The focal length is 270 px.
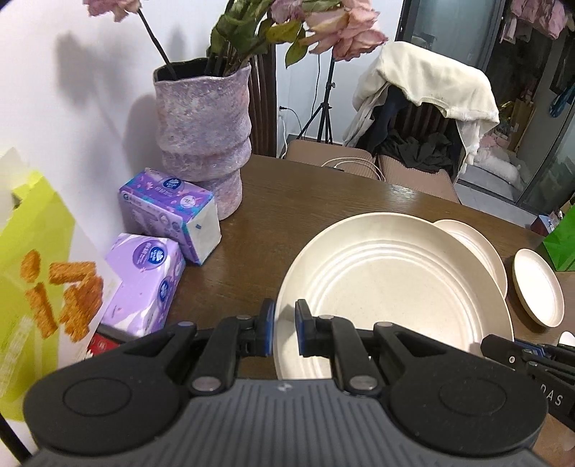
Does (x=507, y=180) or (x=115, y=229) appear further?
(x=507, y=180)

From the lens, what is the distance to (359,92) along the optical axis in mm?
1026

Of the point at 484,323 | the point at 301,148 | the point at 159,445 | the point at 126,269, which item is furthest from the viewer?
the point at 301,148

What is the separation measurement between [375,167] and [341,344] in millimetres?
1067

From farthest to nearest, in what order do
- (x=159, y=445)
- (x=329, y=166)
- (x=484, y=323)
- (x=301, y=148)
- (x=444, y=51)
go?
1. (x=444, y=51)
2. (x=301, y=148)
3. (x=329, y=166)
4. (x=484, y=323)
5. (x=159, y=445)

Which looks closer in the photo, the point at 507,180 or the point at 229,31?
the point at 229,31

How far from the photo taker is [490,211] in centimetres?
175.2

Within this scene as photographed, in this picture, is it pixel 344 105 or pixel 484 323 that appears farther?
pixel 344 105

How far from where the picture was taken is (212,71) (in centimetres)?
26.3

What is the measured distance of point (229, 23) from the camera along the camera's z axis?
18.6cm

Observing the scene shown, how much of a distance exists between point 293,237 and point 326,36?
301mm

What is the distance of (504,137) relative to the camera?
2591 mm

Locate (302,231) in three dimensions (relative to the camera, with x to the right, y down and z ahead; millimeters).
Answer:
(27, -13, 436)

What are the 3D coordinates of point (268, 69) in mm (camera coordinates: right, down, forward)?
(-60, -576, 776)

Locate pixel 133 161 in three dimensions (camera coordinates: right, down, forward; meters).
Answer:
(-0.229, -0.117, 0.345)

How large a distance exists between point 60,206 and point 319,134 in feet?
5.223

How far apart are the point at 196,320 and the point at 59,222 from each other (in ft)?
0.698

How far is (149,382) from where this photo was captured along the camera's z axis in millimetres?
54

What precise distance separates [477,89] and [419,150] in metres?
0.432

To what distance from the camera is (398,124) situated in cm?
108.7

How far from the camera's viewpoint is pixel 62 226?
16.9 centimetres

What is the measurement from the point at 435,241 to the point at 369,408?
0.197 meters

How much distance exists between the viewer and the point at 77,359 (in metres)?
0.202
